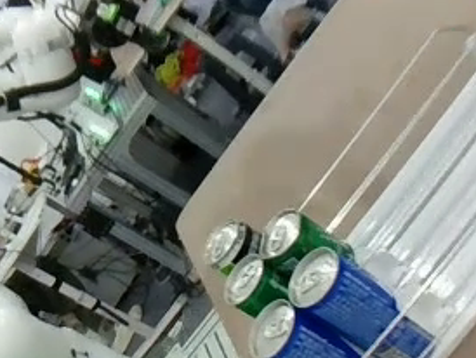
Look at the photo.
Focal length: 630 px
In the real world, how wide is the Pepsi can at pixel <332, 289>? Answer in a sentence.
The Pepsi can at pixel <332, 289> has a width of 4.9 centimetres.
Depth to the Pepsi can at pixel <332, 289>, please. Answer in a sentence.
As far as I can tell, the Pepsi can at pixel <332, 289> is 45.8 centimetres from the camera.
How far is it from the Pepsi can at pixel <332, 289> over to the green can at pixel <251, 287>? Answer in a sentence.
distance from the Pepsi can at pixel <332, 289> to the green can at pixel <251, 287> is roughly 10.7 centimetres
What's the depth to the green can at pixel <251, 287>? Answer in a sentence.
In this image, the depth of the green can at pixel <251, 287> is roughly 55.1 centimetres.
